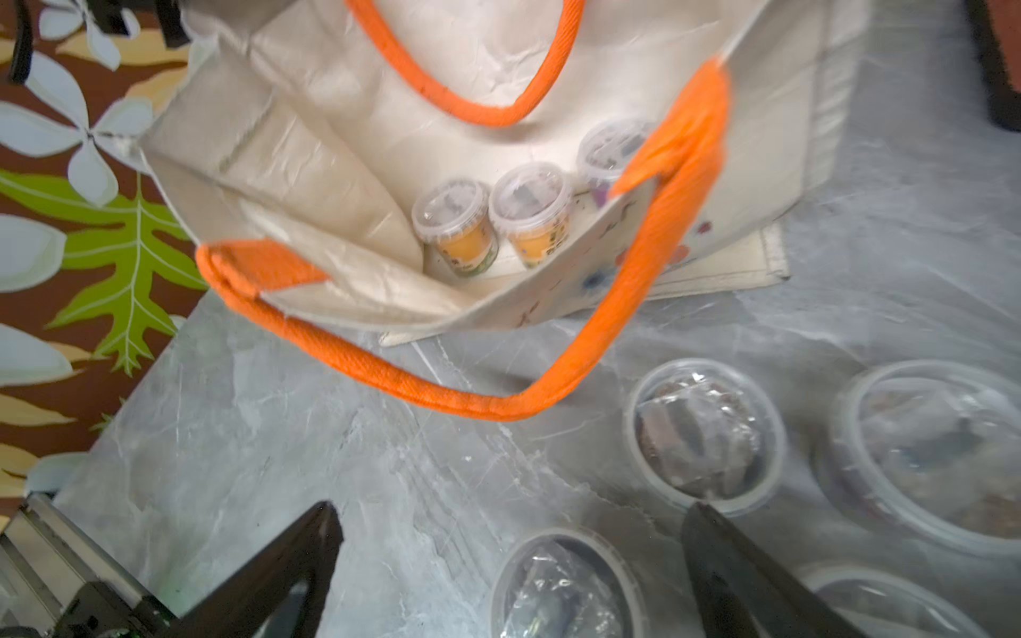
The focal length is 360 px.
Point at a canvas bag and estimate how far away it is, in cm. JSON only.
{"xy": [303, 138], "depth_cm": 21.3}
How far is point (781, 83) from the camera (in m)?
0.125
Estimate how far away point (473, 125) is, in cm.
31.8
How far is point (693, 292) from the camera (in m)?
0.271
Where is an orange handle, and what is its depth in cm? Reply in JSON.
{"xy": [476, 114], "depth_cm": 29.3}
